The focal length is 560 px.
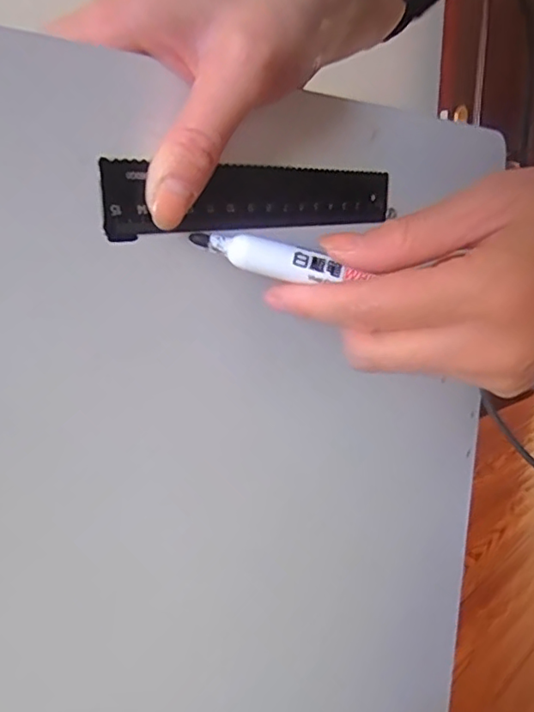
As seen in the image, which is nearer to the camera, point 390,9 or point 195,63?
point 195,63

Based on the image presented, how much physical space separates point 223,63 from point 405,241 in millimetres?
85

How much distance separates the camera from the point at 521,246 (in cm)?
17.0

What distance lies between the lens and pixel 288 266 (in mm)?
206

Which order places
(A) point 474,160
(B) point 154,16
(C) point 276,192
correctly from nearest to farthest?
(B) point 154,16 → (C) point 276,192 → (A) point 474,160

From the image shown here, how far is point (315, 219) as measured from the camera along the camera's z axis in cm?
25.4

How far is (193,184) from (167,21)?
0.051m

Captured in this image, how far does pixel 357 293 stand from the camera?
190 millimetres

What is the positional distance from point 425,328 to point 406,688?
0.518 metres

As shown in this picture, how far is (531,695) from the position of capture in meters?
0.853

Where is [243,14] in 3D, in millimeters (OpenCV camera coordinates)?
(-8, -111, 182)

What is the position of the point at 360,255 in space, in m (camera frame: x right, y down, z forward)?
(0.034, -0.036, 0.202)

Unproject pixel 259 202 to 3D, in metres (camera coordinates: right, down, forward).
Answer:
(-0.003, -0.063, 0.230)

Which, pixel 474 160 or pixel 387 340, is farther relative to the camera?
pixel 474 160

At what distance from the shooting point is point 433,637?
23.40 inches

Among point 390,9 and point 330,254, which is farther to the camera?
point 390,9

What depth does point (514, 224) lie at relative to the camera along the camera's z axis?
6.95 inches

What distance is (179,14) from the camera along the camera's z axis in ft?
0.601

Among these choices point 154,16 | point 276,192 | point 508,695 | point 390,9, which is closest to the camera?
point 154,16

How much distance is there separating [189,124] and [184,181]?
18 mm

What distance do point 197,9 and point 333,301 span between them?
0.106 metres

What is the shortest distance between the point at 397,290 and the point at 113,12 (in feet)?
0.418

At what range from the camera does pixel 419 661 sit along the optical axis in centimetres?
58.1
